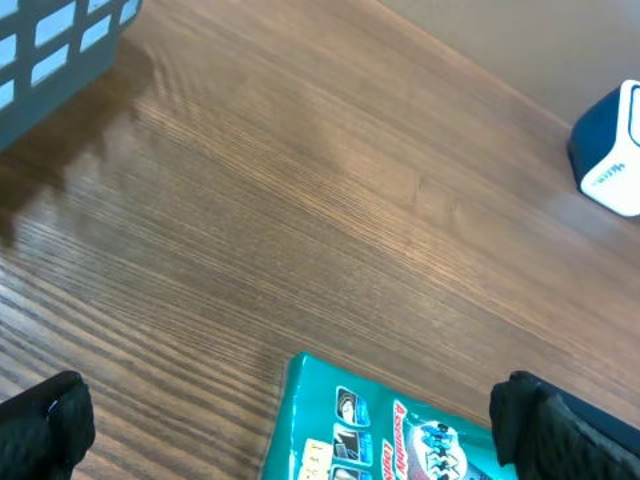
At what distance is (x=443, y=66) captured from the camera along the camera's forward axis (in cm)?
51.2

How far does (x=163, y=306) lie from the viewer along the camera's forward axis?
207 millimetres

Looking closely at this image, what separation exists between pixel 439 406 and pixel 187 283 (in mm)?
157

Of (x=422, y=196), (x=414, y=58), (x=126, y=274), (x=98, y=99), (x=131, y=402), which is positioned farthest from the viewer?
(x=414, y=58)

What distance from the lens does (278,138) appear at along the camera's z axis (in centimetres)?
31.1

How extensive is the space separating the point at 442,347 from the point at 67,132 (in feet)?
0.835

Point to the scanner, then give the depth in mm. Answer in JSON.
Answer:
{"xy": [630, 150], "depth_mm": 454}

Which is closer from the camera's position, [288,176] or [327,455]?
[327,455]

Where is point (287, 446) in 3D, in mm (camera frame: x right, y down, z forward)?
(-14, 87, 181)

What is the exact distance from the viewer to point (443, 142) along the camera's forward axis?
414 millimetres

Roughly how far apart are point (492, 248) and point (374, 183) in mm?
113

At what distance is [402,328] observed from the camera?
26.7cm

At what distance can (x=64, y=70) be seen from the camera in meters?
0.206

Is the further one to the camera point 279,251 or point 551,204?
point 551,204

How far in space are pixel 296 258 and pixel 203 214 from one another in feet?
0.198

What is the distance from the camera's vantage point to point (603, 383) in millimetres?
327

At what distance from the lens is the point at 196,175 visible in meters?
0.258

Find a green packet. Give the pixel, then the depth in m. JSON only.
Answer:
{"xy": [391, 434], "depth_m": 0.204}

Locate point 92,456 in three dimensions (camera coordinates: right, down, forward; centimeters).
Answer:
(-8.8, 8.4, 16.2)
